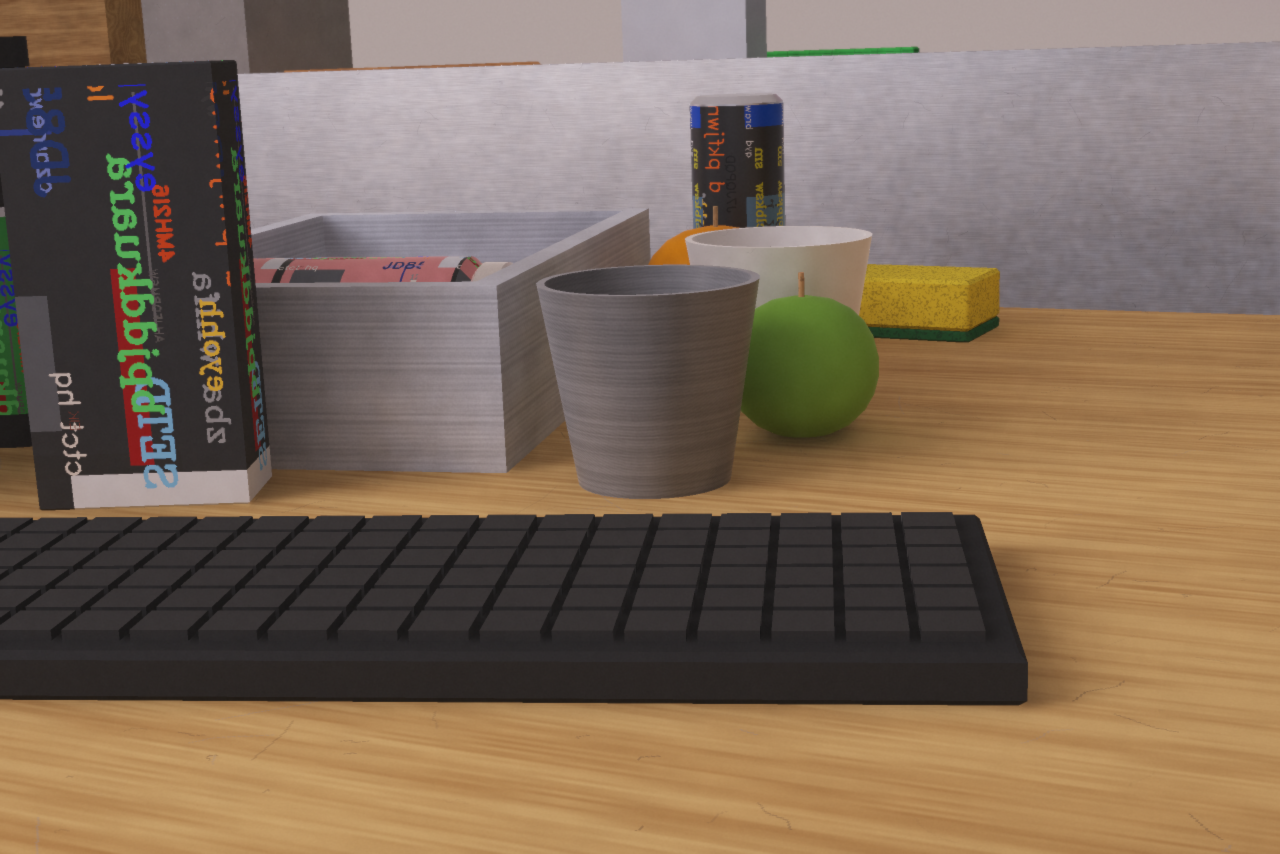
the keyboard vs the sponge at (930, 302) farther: The sponge.
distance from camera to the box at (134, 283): 0.625 m.
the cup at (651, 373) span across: 0.069 m.
